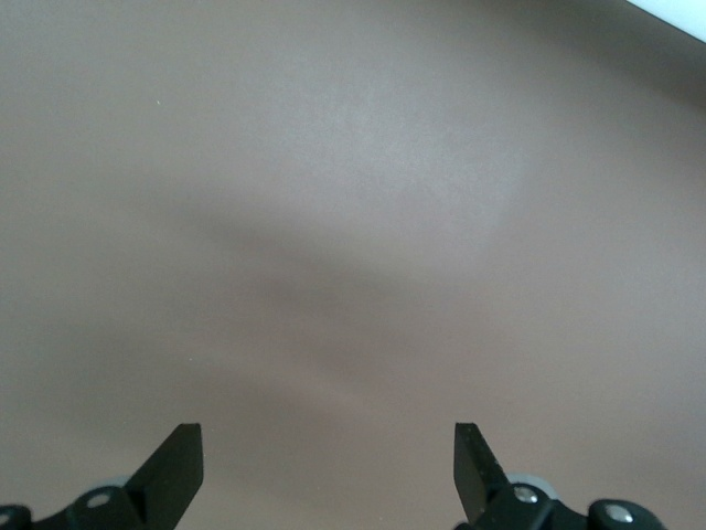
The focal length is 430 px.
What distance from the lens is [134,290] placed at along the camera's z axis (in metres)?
0.48

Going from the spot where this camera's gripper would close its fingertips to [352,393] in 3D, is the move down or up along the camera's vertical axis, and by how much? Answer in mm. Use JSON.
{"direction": "down", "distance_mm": 85}

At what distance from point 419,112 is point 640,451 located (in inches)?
19.43

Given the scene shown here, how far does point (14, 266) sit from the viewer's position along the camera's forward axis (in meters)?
0.47

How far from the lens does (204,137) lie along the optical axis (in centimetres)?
45.0

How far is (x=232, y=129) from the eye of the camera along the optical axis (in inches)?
17.65

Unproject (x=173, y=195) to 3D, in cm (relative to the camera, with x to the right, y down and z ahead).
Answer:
(-19.8, -8.0, 46.1)

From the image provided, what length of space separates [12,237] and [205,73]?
280mm

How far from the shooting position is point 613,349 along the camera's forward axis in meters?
0.50

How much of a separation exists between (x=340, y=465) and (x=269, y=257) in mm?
271

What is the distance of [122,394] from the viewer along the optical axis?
505 millimetres

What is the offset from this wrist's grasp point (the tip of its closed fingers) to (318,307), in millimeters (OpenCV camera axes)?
(-33, -19, 323)

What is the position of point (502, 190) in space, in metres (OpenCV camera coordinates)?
(0.159, -0.086, 0.465)

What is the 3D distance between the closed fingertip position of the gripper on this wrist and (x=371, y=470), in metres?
0.41

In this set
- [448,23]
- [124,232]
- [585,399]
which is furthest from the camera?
[585,399]

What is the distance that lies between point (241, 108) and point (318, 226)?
14.6cm

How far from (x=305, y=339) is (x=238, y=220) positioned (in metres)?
0.15

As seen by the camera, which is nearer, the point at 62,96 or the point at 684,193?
the point at 62,96

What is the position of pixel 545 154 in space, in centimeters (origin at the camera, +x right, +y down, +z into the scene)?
(20.3, -12.5, 45.8)

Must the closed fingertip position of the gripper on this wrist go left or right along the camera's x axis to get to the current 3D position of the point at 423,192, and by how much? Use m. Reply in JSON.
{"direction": "right", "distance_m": 0.082}

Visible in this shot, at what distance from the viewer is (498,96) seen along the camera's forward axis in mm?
445

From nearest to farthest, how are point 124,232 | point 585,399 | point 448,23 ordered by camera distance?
point 448,23 < point 124,232 < point 585,399

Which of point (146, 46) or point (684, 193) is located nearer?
point (146, 46)

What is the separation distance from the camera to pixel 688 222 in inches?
18.67

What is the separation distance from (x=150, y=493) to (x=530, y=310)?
456mm

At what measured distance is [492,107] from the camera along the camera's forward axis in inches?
17.61

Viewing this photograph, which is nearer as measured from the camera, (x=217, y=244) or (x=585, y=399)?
(x=217, y=244)
